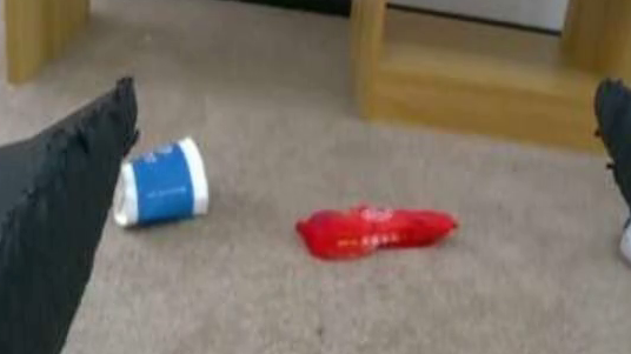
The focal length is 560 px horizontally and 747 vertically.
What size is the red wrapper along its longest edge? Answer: about 22.3 cm
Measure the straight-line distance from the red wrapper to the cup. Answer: about 29.3 cm
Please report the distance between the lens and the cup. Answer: about 73.7 cm
